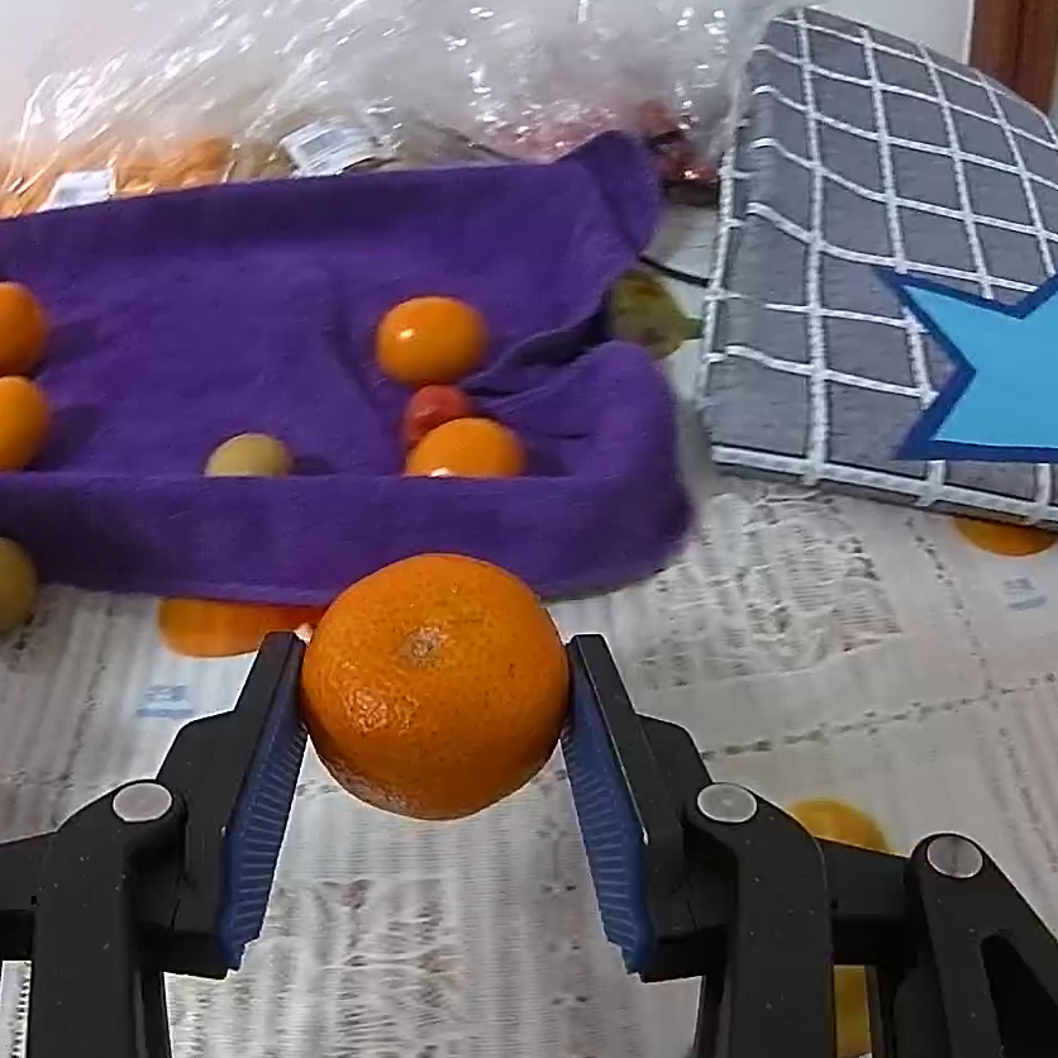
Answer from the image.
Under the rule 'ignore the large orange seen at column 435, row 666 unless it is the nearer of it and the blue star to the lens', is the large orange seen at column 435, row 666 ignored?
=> no
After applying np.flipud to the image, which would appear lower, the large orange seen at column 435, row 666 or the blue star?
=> the blue star
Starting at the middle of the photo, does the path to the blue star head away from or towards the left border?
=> away from
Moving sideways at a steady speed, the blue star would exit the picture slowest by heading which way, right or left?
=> left
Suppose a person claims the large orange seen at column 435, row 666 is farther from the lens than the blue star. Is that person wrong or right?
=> wrong
